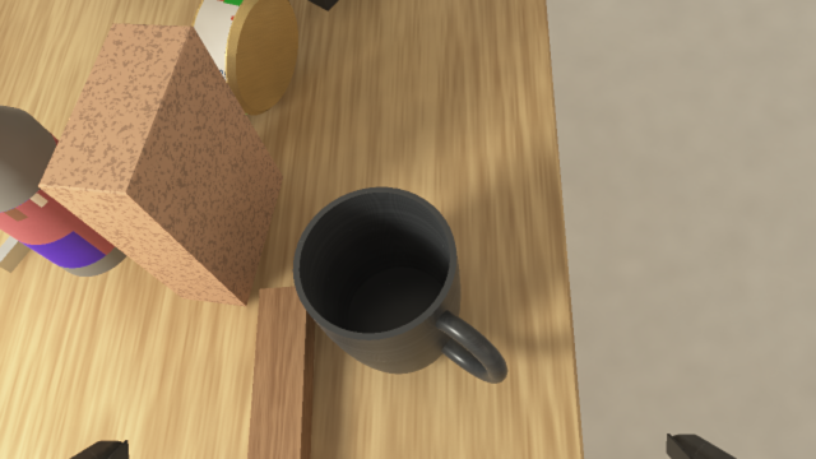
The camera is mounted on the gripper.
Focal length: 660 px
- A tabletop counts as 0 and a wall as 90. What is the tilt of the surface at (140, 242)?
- 90°
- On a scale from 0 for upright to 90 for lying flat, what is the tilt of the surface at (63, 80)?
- 90°
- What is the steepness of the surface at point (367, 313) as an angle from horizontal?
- 0°
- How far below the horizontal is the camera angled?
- 63°
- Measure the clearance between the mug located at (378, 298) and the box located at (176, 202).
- 0.057 m
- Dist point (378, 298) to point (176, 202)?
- 0.132 m
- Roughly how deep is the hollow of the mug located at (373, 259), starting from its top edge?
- 0.085 m
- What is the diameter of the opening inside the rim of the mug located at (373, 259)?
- 0.072 m
